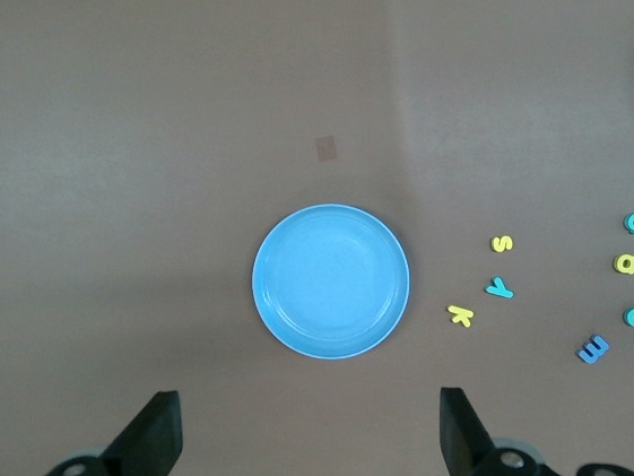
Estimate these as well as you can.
Operator: Let me know whether the blue plate exceeds 40 cm in width. True or false?
Robot: false
Operator: Can you tell how far the blue plate is from the camera?
Robot: 56.7 cm
